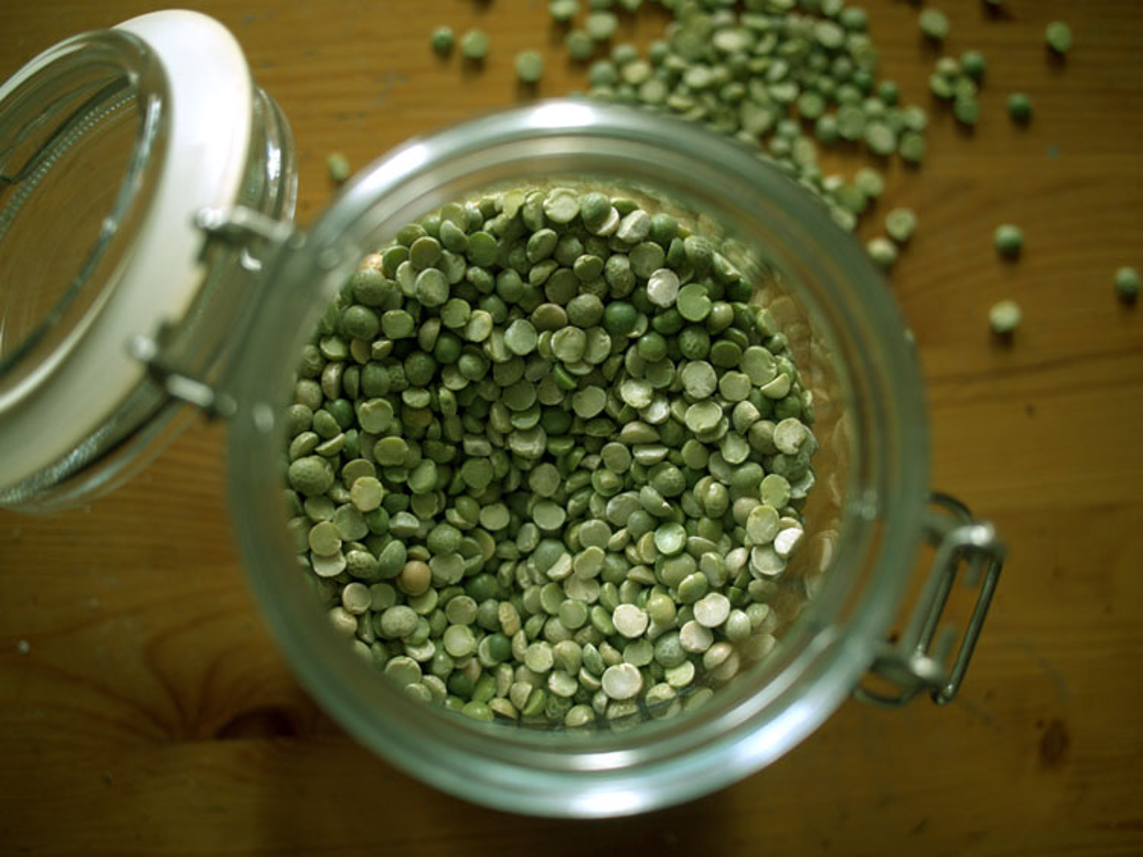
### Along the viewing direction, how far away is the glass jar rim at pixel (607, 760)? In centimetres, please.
23.1cm.

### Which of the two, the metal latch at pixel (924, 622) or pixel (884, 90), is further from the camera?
Pixel (884, 90).

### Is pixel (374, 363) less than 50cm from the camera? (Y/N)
Y.

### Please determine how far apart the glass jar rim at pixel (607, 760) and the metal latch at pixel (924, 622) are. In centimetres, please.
5.3cm.

